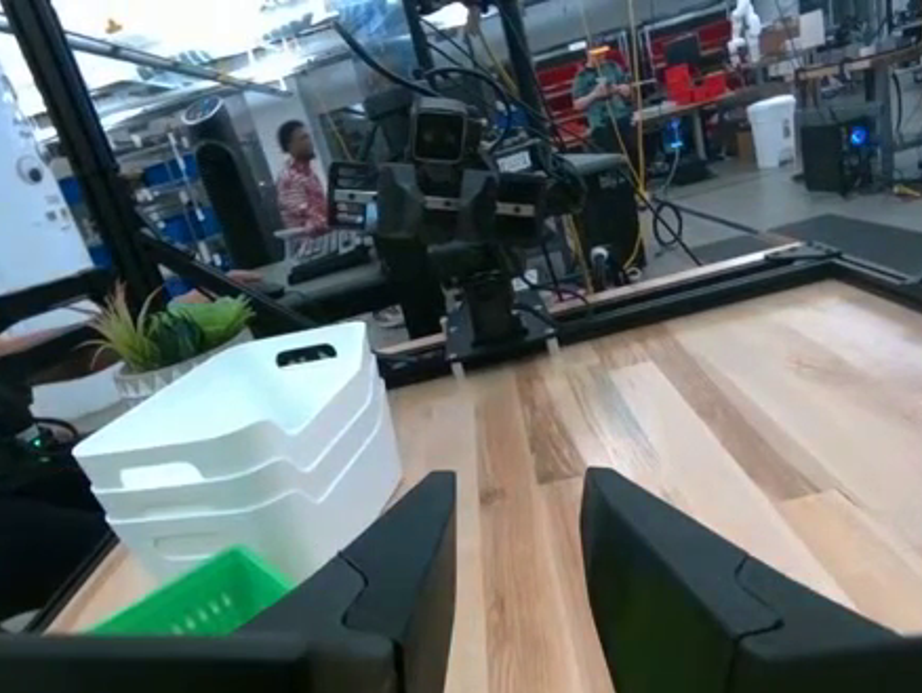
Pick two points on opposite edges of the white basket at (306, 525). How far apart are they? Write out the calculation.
True size ≈ 19.7 cm
Edge pixels: (153, 572), (398, 466)
Apparent size = sqrt((398 - 153)^2 + (572 - 466)^2) = 267 px
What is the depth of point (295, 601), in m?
0.063
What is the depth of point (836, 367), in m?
0.544
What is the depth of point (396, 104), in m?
0.648
